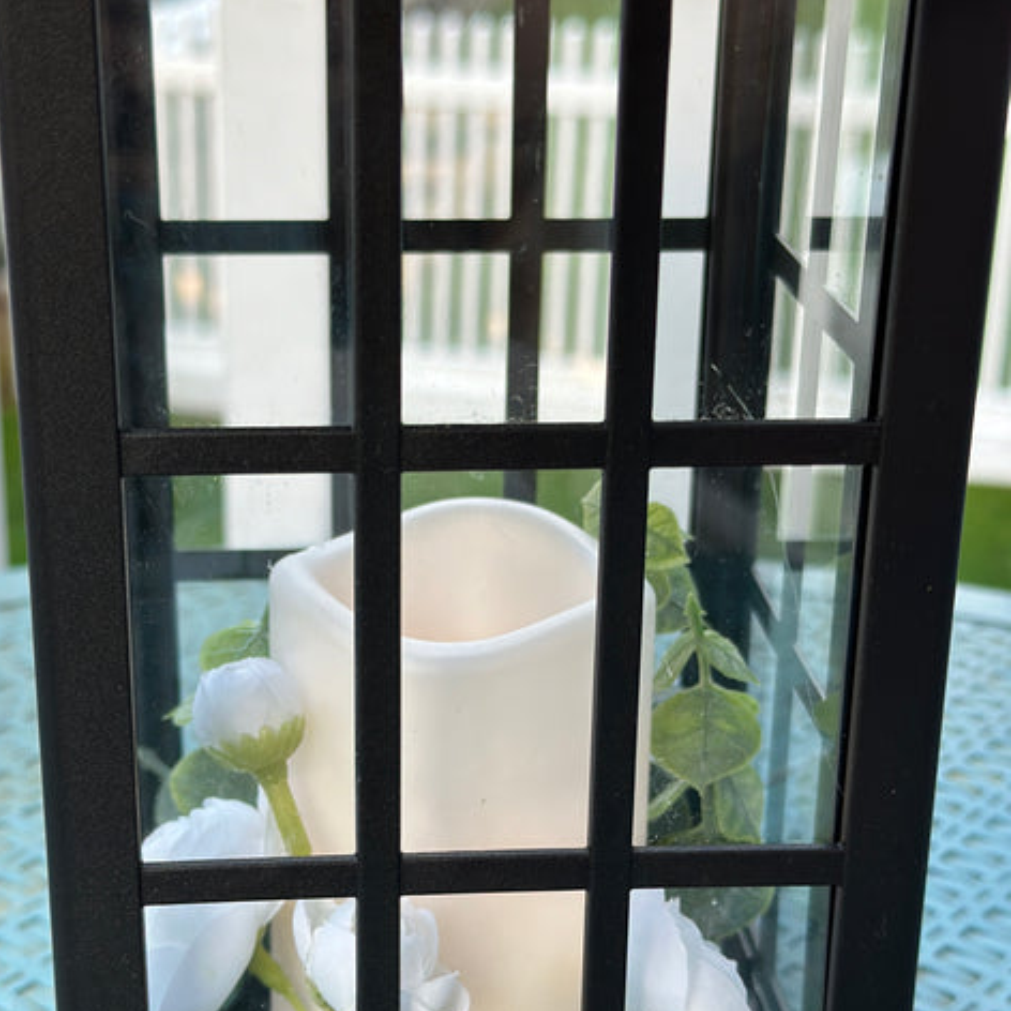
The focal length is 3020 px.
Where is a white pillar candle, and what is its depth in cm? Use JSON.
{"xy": [470, 782], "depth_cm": 57.0}
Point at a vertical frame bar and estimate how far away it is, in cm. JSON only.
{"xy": [620, 585], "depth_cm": 55.4}
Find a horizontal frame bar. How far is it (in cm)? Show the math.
Location: (493, 446)
Edge pixels: (121, 453), (879, 440)
Apparent span = sqrt((879 - 121)^2 + (453 - 440)^2) = 758 px
Real span ≈ 13.6 cm
Depth = focal length * real span / apparent span = 3020 * 13.6 / 758 = 54.2 cm
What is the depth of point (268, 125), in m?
0.567
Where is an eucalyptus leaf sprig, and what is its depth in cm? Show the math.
Location: (699, 725)
Edge pixels: (656, 502), (733, 930)
Apparent span = sqrt((733 - 656)^2 + (930 - 502)^2) = 435 px
Real span ≈ 8.4 cm
Depth = focal length * real span / apparent span = 3020 * 8.4 / 435 = 58.3 cm
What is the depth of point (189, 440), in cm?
54.1
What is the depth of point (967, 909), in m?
0.768
